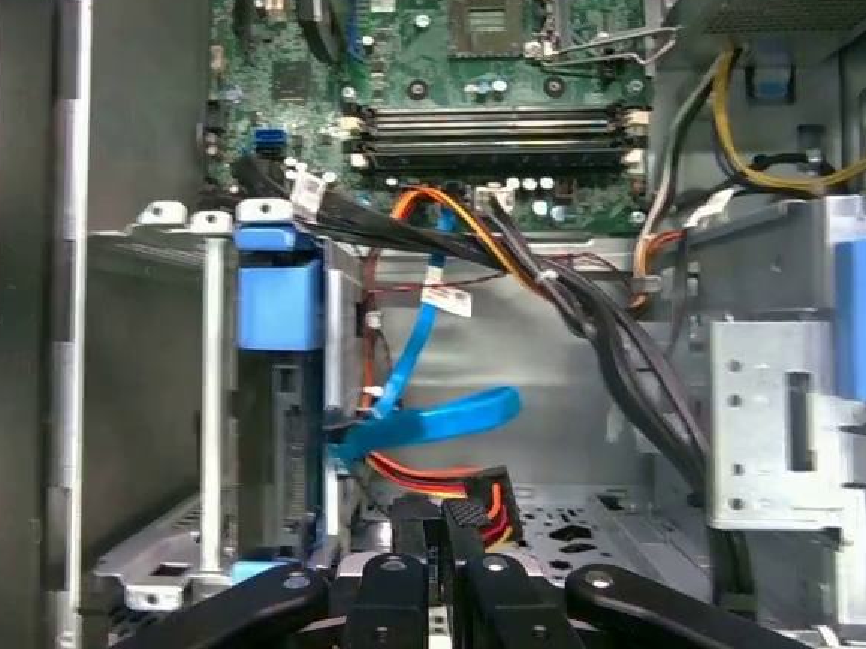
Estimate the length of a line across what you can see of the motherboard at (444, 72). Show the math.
Actual size ≈ 24.3 cm
Edges: (211, 59), (647, 85)
Apparent size = √((647 - 211)² + (85 - 59)²) = 437 px
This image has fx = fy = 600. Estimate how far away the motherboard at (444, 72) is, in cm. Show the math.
Distance = focal length × actual size / apparent size = 600 × 24.3 / 437 = 33.4 cm
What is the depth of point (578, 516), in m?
0.307
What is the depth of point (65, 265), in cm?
18.2
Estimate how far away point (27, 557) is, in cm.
17.4
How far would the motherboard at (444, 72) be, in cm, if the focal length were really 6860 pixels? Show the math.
Distance = focal length × actual size / apparent size = 6860 × 24.3 / 437 = 381.5 cm
